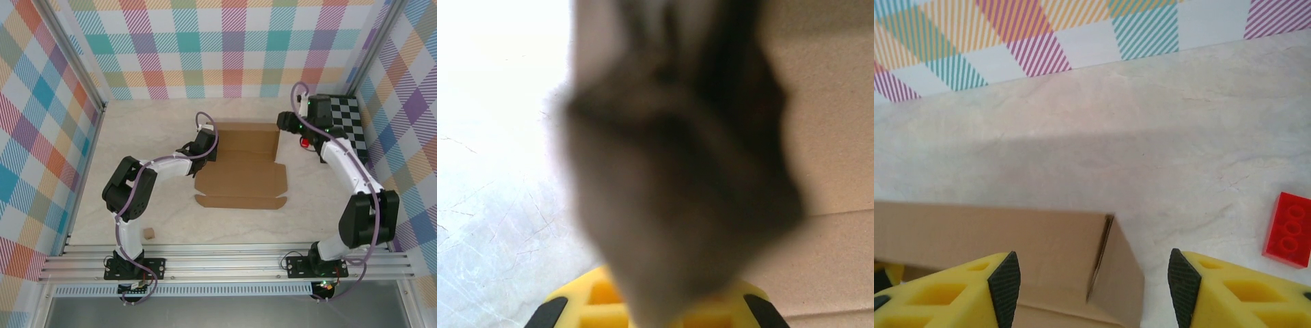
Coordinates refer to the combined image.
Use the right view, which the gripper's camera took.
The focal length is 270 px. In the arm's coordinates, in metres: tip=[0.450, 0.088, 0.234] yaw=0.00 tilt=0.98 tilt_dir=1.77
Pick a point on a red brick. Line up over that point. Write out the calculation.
Red brick: at (1287, 229)
Where the gripper would land: (1153, 293)
Error right in the image ≈ 0.132 m
Error up in the image ≈ 0.051 m
Image right, in the arm's axes = (cos(yaw), sin(yaw)) = (cos(0.00), sin(0.00)) = (1.000, 0.000)
Image up, in the arm's axes = (-sin(yaw), cos(yaw)) = (0.000, 1.000)
Move = error right * image right + error up * image up = 0.132 * (1.000, 0.000) + 0.051 * (0.000, 1.000) = (0.132, 0.051) m
Goal = tip + move = (0.450, 0.088) + (0.132, 0.051) = (0.582, 0.139) m
Distance to move = sqrt(0.132^2 + 0.051^2) = 0.142 m
Lined up before moving (within 0.02 m)? 0.142 >= 0.02, so no
